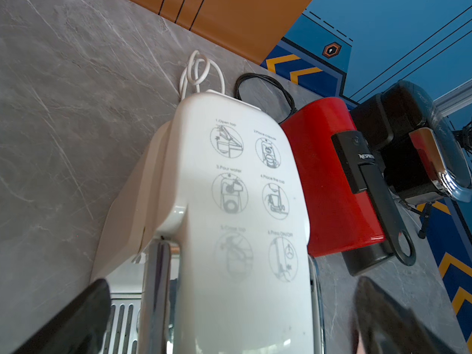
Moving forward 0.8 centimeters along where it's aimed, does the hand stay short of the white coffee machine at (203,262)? Yes
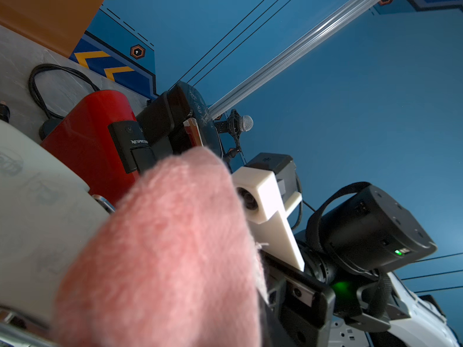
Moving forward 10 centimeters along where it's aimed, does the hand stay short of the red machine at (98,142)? Yes
